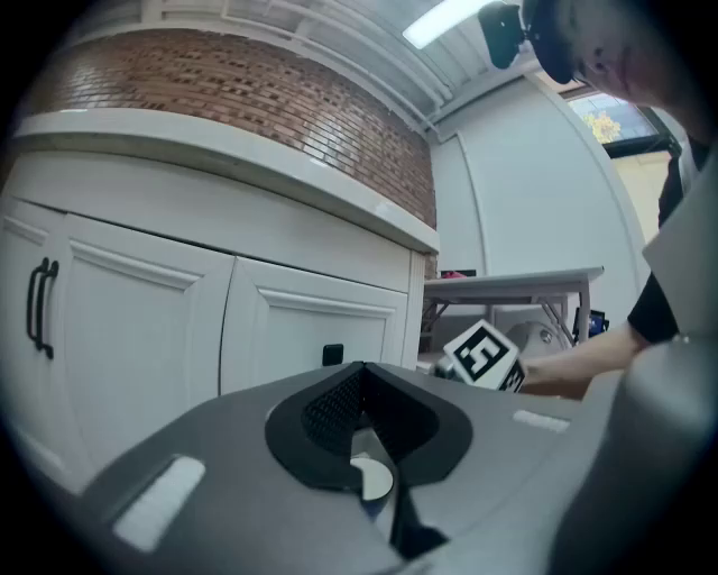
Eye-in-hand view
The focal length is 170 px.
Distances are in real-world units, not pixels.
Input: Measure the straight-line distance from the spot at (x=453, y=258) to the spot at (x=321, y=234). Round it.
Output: The vector from the spot at (x=453, y=258) to the spot at (x=321, y=234) has a length of 1.5 m.
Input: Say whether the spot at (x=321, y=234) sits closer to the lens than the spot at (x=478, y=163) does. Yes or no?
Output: yes
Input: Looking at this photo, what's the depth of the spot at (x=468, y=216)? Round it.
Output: The spot at (x=468, y=216) lies at roughly 1.4 m from the camera.
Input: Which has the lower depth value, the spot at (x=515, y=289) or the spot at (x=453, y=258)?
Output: Of the spot at (x=515, y=289) and the spot at (x=453, y=258), the camera is closer to the spot at (x=515, y=289).
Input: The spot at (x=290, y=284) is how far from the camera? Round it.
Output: Looking through the camera, the spot at (x=290, y=284) is about 0.2 m away.
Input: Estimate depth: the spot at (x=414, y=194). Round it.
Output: In this image, the depth of the spot at (x=414, y=194) is roughly 1.3 m.
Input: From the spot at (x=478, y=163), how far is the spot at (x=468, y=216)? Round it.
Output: A string stretched from the spot at (x=478, y=163) to the spot at (x=468, y=216) would measure 0.6 m.
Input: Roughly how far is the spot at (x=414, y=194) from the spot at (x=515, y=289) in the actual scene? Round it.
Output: distance from the spot at (x=414, y=194) to the spot at (x=515, y=289) is roughly 1.2 m
